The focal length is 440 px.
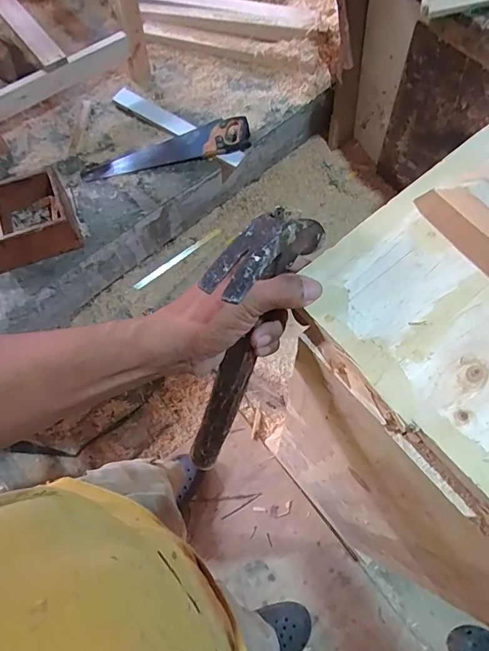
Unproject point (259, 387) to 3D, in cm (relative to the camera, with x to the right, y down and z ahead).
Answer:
(4.9, 19.7, 139.5)

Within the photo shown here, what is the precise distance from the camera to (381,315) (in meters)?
0.306

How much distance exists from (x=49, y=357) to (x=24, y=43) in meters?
1.481

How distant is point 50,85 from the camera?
1.193 m

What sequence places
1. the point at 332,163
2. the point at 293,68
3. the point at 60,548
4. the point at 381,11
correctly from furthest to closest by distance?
the point at 332,163 > the point at 293,68 > the point at 381,11 > the point at 60,548

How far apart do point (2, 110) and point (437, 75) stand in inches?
46.68

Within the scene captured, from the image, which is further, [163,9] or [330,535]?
[163,9]

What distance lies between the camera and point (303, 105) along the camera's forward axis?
4.466ft

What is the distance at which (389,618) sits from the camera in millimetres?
1110

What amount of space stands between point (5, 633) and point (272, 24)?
4.998 ft

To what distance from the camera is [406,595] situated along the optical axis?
3.738 ft

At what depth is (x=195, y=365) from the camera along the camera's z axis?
0.323 metres

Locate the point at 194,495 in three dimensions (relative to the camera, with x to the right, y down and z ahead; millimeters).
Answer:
(-145, 489, 1255)

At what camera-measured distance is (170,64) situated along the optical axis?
4.447ft

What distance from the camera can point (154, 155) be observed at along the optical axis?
4.169ft

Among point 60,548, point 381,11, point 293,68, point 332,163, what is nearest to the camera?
point 60,548

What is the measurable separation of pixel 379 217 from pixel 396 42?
1.147m

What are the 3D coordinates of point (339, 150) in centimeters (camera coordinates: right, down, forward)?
(34.4, -63.0, 157.0)

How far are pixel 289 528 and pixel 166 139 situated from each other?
46.17 inches

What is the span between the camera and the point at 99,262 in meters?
1.218

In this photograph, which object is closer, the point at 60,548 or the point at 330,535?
the point at 60,548

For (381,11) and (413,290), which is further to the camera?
(381,11)

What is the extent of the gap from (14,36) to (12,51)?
42 millimetres
